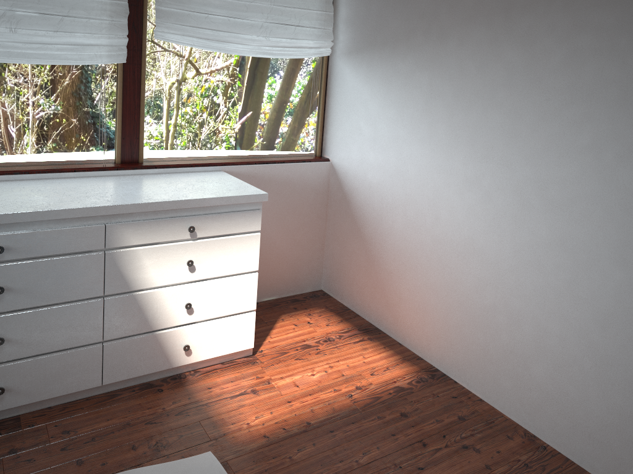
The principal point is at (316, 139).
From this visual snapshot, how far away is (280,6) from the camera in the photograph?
10.8ft

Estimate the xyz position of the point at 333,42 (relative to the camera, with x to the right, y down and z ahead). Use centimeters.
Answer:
(11, -64, 360)

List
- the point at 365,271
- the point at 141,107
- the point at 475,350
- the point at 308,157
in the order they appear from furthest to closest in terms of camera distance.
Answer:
the point at 308,157 > the point at 365,271 > the point at 141,107 > the point at 475,350

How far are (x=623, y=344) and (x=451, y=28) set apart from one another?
5.18 feet

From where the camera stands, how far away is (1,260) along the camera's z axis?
2101 mm

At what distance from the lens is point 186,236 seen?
250 cm

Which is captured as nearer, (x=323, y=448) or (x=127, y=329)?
(x=323, y=448)

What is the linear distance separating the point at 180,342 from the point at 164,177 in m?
0.85

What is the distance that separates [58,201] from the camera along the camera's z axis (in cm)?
230

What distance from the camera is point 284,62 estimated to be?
11.4 feet

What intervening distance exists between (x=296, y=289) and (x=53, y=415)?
1.68 meters

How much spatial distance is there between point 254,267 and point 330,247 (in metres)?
1.01

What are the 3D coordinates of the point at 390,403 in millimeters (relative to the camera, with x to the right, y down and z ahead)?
(343, 1232, 2507)

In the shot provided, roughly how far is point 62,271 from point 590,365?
7.11 ft

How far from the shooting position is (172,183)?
277cm

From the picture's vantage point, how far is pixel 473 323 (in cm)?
263

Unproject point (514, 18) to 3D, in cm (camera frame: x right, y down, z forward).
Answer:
(89, -54, 242)

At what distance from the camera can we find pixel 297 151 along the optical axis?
3.62 metres

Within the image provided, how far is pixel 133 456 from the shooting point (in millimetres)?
2063

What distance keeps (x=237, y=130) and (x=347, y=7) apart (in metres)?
1.06

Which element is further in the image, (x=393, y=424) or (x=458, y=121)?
(x=458, y=121)

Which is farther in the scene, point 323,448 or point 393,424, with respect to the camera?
point 393,424

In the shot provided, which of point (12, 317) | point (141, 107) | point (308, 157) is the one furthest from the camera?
point (308, 157)
